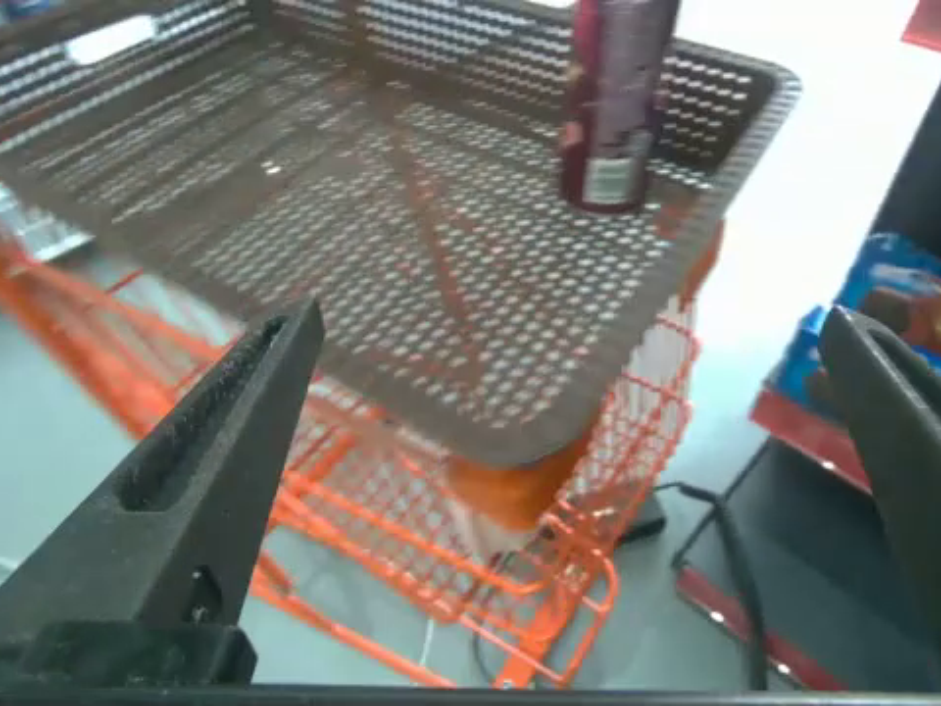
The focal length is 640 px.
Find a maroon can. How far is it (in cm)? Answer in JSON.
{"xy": [622, 28], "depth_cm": 33.1}
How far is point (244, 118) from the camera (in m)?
0.516
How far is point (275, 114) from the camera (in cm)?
51.8
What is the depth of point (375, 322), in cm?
37.2
